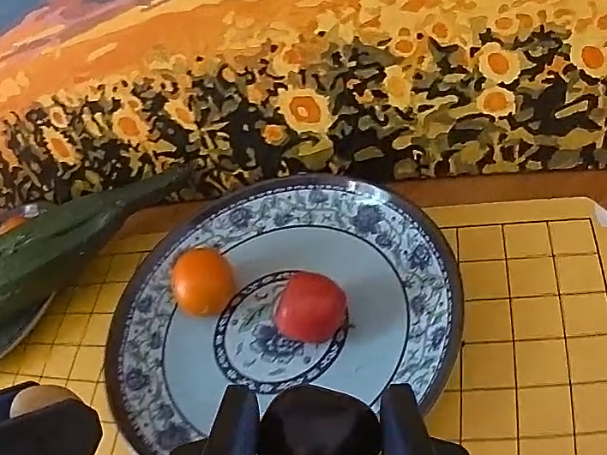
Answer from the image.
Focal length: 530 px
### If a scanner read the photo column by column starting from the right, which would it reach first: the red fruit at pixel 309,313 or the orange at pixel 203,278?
the red fruit

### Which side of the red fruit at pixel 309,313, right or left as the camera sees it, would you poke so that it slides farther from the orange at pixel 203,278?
left

